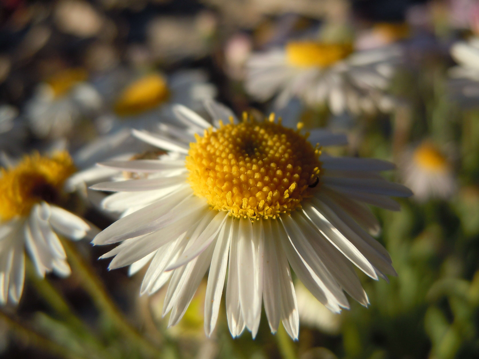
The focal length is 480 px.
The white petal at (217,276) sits 5 cm from the camera.
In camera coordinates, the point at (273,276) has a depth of 5 cm.
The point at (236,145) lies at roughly 6 cm from the camera.
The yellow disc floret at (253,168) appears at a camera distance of 5 cm.
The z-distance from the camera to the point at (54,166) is 7 cm.
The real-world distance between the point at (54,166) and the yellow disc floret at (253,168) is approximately 4 cm.
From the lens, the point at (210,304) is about 5 cm away.
